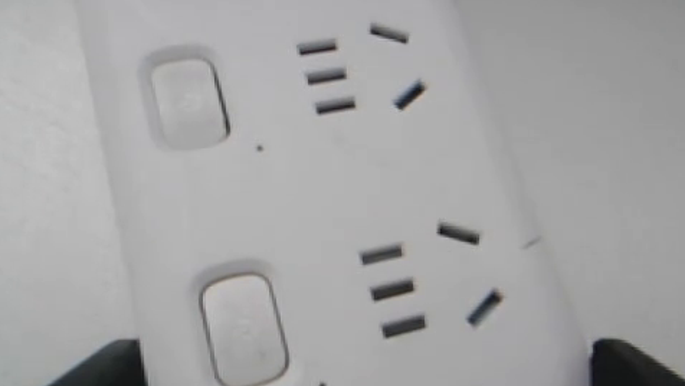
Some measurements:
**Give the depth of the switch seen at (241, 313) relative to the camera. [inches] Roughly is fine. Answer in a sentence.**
Measured from the camera, the switch seen at (241, 313) is 4 inches away.

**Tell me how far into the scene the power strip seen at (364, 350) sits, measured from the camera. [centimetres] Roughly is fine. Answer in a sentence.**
From the lens, the power strip seen at (364, 350) is about 10 centimetres away.

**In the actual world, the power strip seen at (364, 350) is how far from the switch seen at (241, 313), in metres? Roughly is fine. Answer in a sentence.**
The distance from the power strip seen at (364, 350) to the switch seen at (241, 313) is 0.02 metres.

